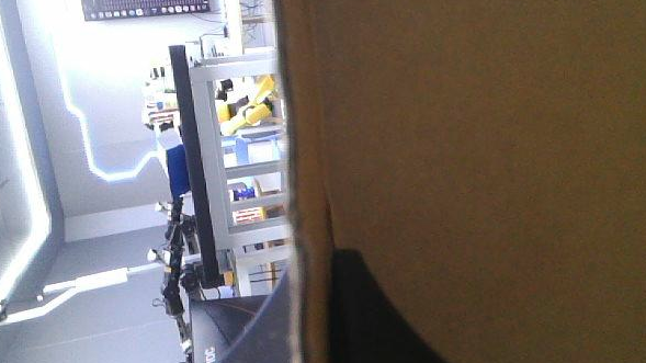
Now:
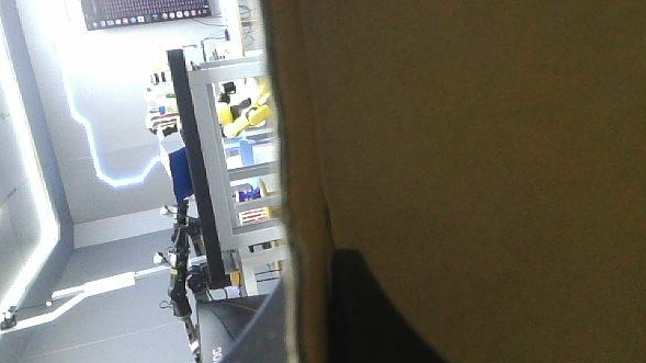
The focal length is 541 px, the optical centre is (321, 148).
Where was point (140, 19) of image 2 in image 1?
[139, 12]
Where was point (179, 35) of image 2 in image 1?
[177, 30]
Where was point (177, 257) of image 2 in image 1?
[171, 254]
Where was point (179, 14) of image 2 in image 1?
[178, 9]
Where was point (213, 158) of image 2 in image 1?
[211, 156]
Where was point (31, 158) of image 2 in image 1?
[24, 149]
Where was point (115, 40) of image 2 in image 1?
[113, 32]
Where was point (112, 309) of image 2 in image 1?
[102, 304]
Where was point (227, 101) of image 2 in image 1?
[224, 98]
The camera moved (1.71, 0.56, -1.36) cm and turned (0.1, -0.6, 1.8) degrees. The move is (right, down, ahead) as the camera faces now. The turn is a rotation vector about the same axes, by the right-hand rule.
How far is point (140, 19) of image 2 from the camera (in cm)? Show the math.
Same point in image 1: (139, 12)
Lens distortion: small
Corrected for the turn = (139, 12) rotated by (-0.1, 0.6, -1.8) degrees = (141, 19)
Shift in x = 141 − 140 = 1 px, too small to triangulate
Depth ≈ 494.7 cm
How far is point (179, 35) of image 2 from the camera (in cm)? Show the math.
Same point in image 1: (177, 30)
Lens distortion: small
Corrected for the turn = (177, 30) rotated by (-0.1, 0.6, -1.8) degrees = (179, 36)
Shift in y = 36 − 35 = 1 px, too small to triangulate
Depth ≈ 507.0 cm
